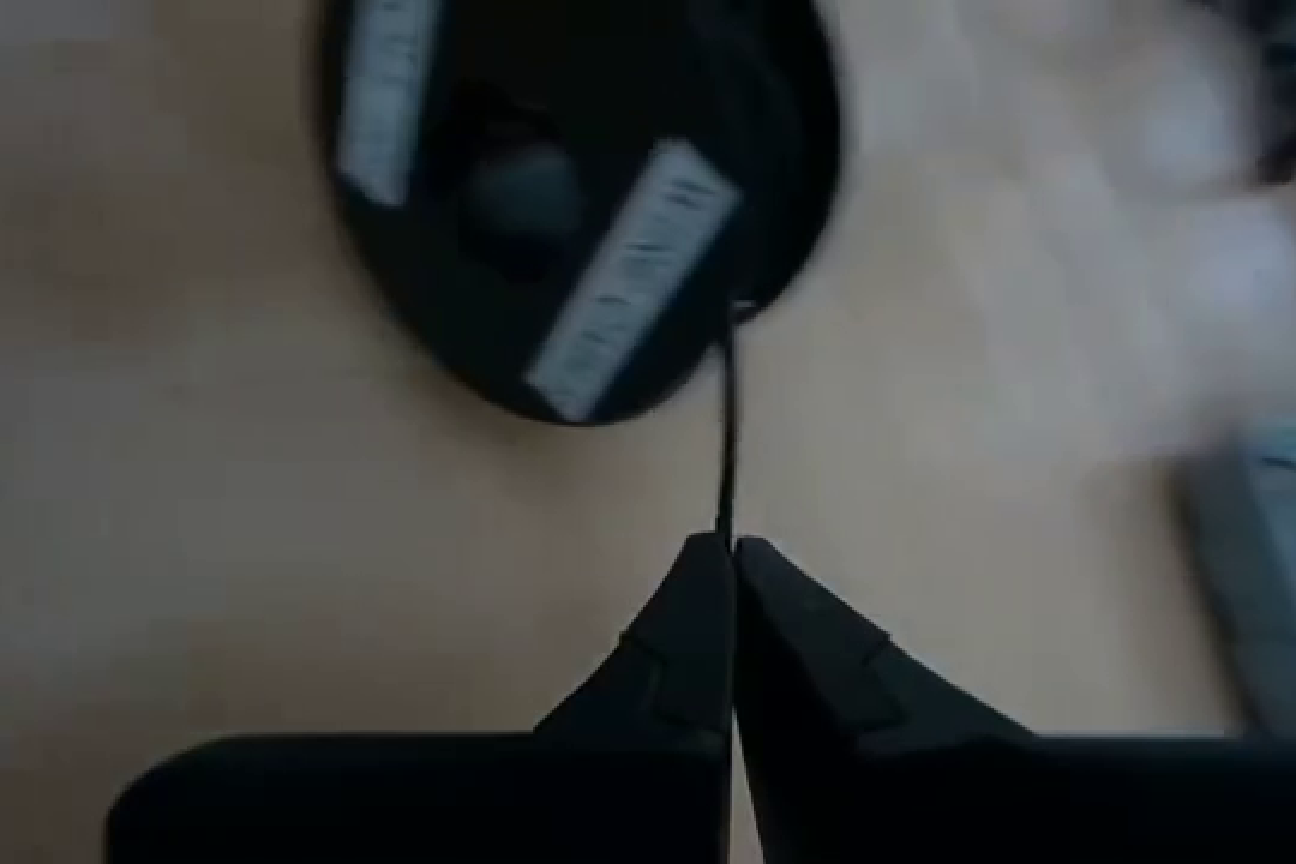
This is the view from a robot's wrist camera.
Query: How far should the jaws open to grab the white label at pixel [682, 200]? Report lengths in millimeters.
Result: 12 mm.
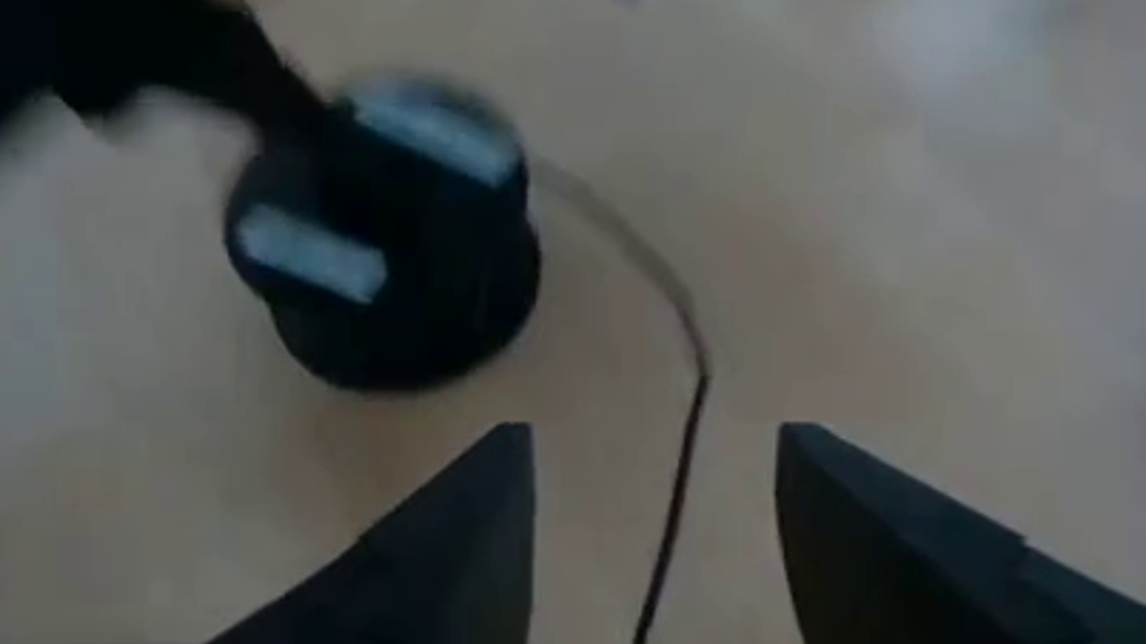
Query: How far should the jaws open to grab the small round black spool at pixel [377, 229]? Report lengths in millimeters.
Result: 68 mm.
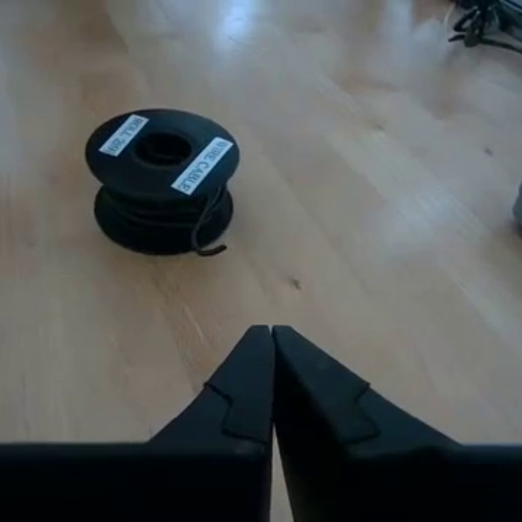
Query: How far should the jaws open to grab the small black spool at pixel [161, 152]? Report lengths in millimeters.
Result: 52 mm.
